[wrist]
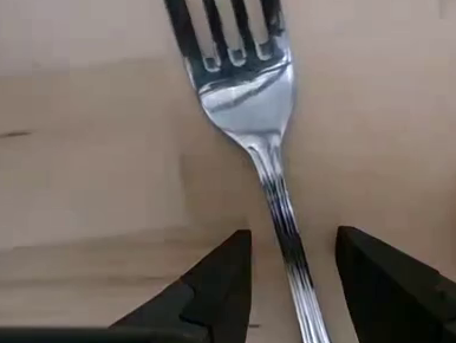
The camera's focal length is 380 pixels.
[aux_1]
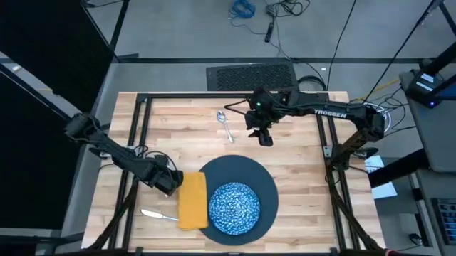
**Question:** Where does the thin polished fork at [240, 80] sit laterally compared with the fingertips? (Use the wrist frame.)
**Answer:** 1.6 cm left.

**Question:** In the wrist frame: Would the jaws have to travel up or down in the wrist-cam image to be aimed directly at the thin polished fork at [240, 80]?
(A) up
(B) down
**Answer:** (A) up

